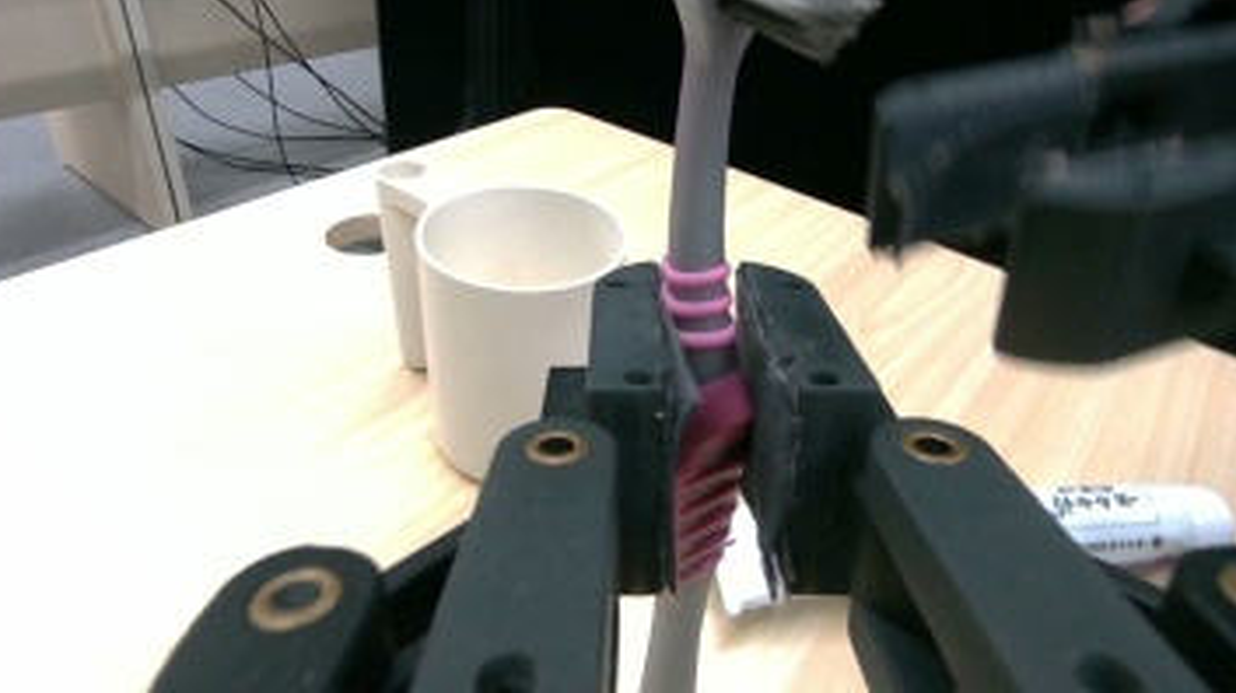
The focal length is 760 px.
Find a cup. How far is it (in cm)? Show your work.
Position in the image: (498, 250)
Endpoints: (451, 458), (506, 187)
Size in the image = sqrt((506 - 451)**2 + (458 - 187)**2) = 277 px
Actual size ~ 10.6 cm
Distance from the camera = focal length * actual size / size in the image = 760 * 10.6 / 277 = 29.1 cm
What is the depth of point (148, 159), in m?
1.52
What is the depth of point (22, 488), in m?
0.28
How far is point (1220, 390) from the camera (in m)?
0.39
